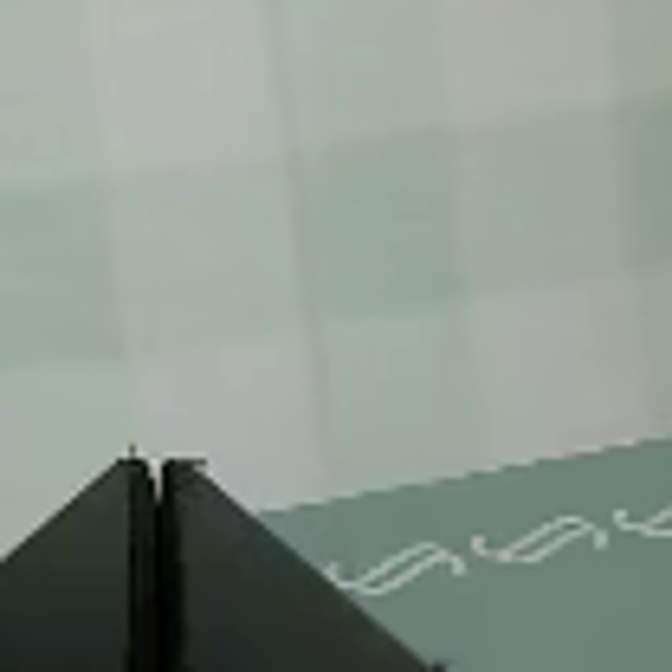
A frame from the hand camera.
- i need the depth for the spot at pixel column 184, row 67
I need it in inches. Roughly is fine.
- Approx. 13 inches.
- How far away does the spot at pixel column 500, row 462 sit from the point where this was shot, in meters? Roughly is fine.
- Approx. 0.36 meters.
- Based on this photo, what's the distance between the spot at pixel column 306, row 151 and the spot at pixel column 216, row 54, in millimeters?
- Approx. 29 millimeters.
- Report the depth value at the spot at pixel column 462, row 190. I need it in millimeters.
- Approx. 351 millimeters.
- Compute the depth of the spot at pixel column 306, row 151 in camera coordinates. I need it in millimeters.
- Approx. 339 millimeters.
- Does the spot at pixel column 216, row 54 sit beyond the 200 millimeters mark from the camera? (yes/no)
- Yes.
